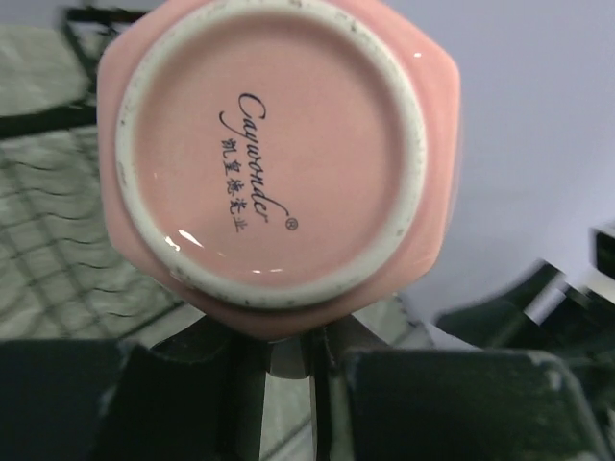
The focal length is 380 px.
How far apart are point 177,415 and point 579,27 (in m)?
0.791

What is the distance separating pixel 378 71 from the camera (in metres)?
0.069

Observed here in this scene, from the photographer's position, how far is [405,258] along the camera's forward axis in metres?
0.077

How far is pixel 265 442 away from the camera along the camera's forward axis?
2.85 inches

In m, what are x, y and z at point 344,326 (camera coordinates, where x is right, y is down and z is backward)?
(0.009, 0.022, -0.090)

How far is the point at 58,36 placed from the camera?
0.556 m

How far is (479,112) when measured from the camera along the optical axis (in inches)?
28.12

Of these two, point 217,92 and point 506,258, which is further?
point 506,258

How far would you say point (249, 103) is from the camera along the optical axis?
2.89 inches

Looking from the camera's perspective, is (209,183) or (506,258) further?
(506,258)

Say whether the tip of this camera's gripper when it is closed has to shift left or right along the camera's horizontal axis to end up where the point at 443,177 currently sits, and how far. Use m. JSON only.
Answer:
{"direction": "right", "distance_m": 0.033}

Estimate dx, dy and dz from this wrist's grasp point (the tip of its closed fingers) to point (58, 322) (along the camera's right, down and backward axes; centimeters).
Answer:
(-28.0, 8.5, -27.9)

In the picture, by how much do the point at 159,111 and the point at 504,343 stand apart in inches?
14.03

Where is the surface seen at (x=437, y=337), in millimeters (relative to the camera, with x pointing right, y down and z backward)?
(313, 249, -893)

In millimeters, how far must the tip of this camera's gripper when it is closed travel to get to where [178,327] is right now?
434

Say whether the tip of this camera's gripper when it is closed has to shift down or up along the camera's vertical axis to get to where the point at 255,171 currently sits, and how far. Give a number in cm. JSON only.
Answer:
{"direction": "up", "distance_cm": 3.0}

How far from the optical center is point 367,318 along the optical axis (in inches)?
31.22

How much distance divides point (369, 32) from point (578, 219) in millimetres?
748

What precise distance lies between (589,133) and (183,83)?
74.5cm

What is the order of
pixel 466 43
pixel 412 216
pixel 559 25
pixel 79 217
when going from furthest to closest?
pixel 466 43 → pixel 559 25 → pixel 79 217 → pixel 412 216

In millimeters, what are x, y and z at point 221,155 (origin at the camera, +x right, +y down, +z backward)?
(-17, -16, -75)

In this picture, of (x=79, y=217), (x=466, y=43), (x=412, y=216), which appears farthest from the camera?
(x=466, y=43)

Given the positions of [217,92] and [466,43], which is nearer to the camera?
[217,92]

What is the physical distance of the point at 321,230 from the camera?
74 mm

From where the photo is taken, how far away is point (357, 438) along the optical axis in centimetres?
3.0

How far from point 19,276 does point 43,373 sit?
49.1 cm

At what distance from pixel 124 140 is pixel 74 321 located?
454mm
